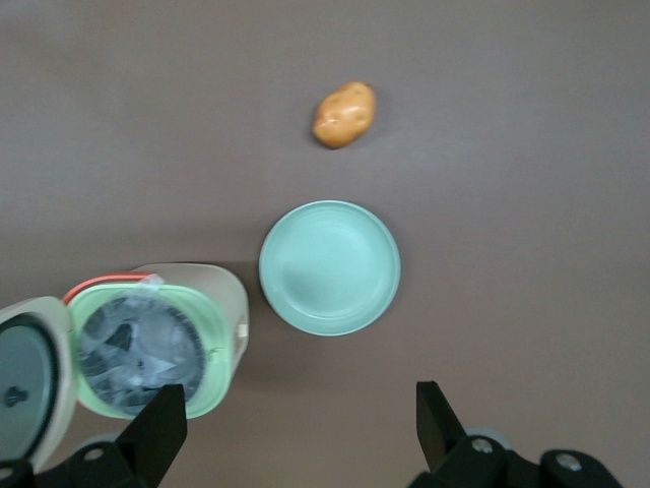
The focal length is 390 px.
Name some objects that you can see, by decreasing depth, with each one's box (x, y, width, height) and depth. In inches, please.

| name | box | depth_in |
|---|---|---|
| turquoise plate | [259, 200, 141, 136] | 23.2 |
| brown potato | [313, 81, 63, 67] | 19.9 |
| small trash bin | [0, 263, 249, 206] | 16.2 |

